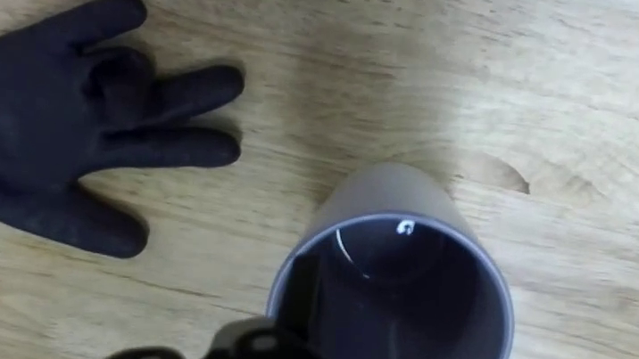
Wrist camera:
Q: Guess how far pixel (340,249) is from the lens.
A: ~13.6 inches
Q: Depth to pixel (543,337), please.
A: ~13.6 inches
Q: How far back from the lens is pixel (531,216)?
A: ~13.1 inches
